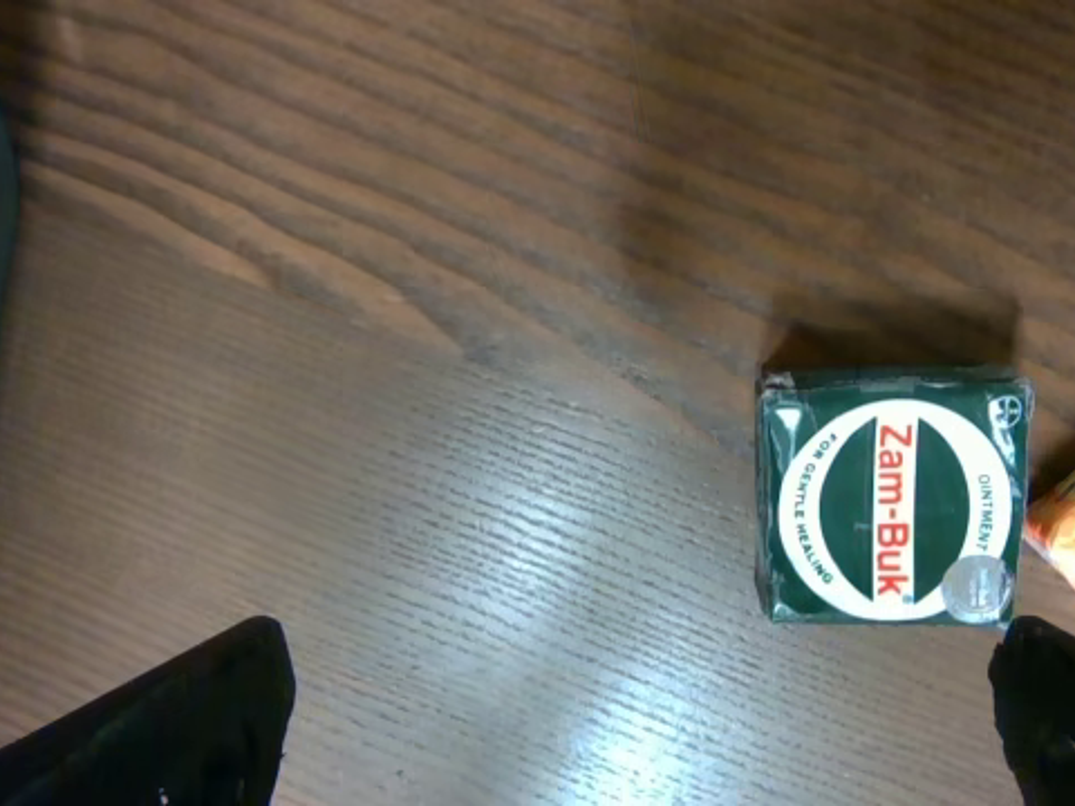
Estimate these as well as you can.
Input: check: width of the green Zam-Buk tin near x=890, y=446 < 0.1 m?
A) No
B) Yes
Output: B
